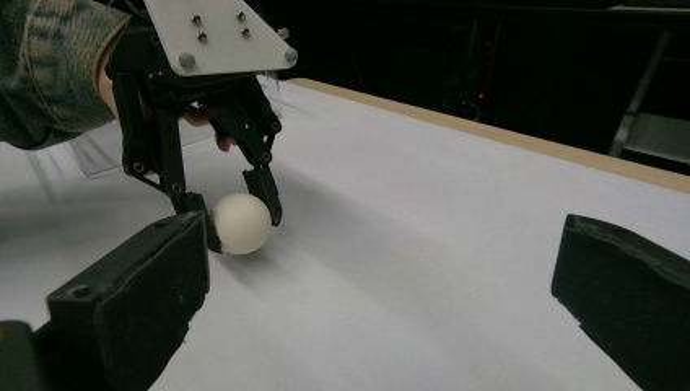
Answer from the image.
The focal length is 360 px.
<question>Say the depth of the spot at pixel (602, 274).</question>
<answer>76 mm</answer>
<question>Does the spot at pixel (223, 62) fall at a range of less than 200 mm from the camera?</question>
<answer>Yes</answer>
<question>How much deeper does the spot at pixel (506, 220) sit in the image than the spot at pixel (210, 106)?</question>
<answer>73 mm</answer>
